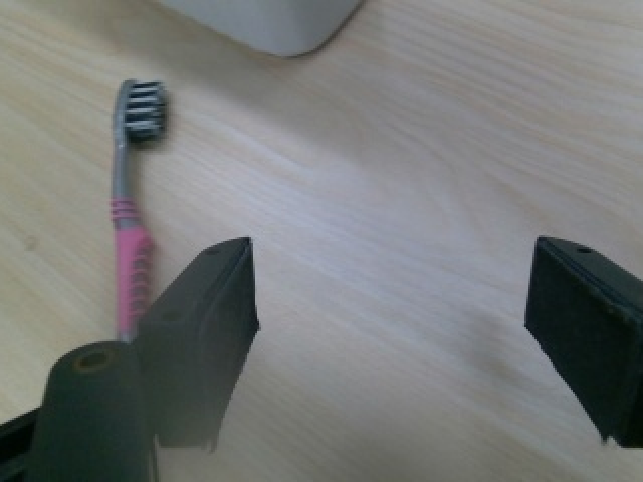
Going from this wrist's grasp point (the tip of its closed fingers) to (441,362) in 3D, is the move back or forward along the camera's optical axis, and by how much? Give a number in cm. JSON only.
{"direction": "forward", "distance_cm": 2.1}

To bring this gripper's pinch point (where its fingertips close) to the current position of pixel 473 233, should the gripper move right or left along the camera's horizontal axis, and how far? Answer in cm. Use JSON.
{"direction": "right", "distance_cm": 3.4}

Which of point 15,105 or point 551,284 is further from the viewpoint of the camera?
point 15,105

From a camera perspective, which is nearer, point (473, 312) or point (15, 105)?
point (473, 312)

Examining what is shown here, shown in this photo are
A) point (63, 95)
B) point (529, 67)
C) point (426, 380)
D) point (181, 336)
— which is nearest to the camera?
point (181, 336)

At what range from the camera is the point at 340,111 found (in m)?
0.17

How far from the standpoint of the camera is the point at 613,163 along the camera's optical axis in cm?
14.3

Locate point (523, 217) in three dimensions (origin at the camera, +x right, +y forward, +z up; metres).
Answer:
(0.068, 0.143, 0.008)

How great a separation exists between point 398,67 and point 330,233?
0.249 feet

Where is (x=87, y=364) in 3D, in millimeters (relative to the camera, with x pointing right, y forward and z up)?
(-34, 67, -18)

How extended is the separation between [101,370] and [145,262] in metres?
0.10

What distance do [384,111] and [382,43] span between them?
0.04m

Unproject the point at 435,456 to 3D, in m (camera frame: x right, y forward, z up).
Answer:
(0.033, 0.123, -0.062)

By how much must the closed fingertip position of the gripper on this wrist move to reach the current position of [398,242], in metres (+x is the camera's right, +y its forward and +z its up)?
(0.010, 0.037, 0.006)

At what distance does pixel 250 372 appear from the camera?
142mm

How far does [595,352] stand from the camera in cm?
7.3

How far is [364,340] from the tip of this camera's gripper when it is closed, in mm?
37

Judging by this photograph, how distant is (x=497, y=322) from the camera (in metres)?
0.13

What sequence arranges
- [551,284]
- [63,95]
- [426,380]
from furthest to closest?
[63,95]
[426,380]
[551,284]

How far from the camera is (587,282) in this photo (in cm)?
7.6

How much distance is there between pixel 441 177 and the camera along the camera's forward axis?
154 mm

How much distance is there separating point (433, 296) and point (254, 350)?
6.1cm

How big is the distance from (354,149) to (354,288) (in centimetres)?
5.4

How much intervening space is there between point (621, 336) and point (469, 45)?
0.467 feet

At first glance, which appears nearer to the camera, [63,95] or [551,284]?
[551,284]

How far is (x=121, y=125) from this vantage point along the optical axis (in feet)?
0.57

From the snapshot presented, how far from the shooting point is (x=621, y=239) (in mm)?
134
